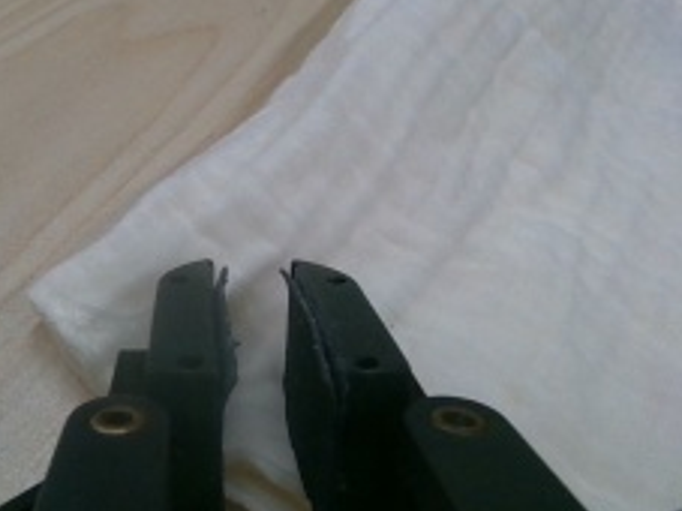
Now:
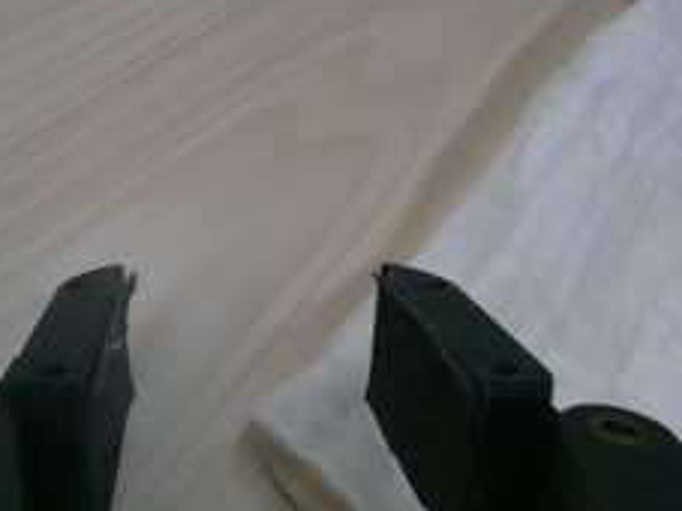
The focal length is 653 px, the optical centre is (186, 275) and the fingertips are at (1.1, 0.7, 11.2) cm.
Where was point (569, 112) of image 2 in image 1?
out of view
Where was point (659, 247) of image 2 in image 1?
[522, 93]
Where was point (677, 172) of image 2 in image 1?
[544, 14]
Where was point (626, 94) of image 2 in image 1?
out of view
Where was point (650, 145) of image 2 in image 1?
out of view
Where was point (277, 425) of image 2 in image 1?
[50, 305]
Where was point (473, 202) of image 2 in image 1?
[307, 64]
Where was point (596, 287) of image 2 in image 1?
[432, 136]
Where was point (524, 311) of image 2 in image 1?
[344, 164]
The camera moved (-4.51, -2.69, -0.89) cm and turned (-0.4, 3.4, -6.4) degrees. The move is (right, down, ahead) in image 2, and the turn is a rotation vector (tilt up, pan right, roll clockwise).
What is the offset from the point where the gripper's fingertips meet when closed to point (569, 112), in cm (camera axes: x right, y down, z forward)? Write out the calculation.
Same point in image 1: out of view, so can't triangulate
Depth by eye ≈ 17.5 cm
Right of the camera = (x − centre x) × depth ÷ focal length = (569 − 186) × 17.5 ÷ 653 = 10.3 cm
Down from the camera = (y − centre y) × depth ÷ focal length = (112 − 275) × 17.5 ÷ 653 = -4.4 cm
From the fingertips = (right, down, depth) − fingertips = (10.3, -4.4, 17.5) − (1.1, 0.7, 11.2) = (9.2, -5.1, 6.3) cm
Would closing now pinch that exact spot? no
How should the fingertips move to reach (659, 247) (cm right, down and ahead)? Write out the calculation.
Same point in image 1: (522, 93)
Lens distortion: small
Corrected for the turn = (522, 93) rotated by (0.4, -3.4, 6.4) degrees = (493, 129)
Disparity in x = 493 − 659 = -166 px
Pixels from centre = 493 − 186 = 307 px
Depth = (focal length × move right − pixels from centre × move ahead) ÷ disparity = (653 × (-4.51) − 307 × (-0.89)) ÷ (-166) = (-2945.03 − (-273.23)) ÷ (-166) = -2671.8 ÷ (-166) = 16.1 cm
Right of the camera = (x − centre x) × depth ÷ focal length = (659 − 186) × 16.1 ÷ 653 = 11.7 cm
Down from the camera = (y − centre y) × depth ÷ focal length = (247 − 275) × 16.1 ÷ 653 = -0.7 cm
From the fingertips = (right, down, depth) − fingertips = (11.7, -0.7, 16.1) − (1.1, 0.7, 11.2) = (10.6, -1.4, 4.9) cm
Would closing now pinch that exact spot? no
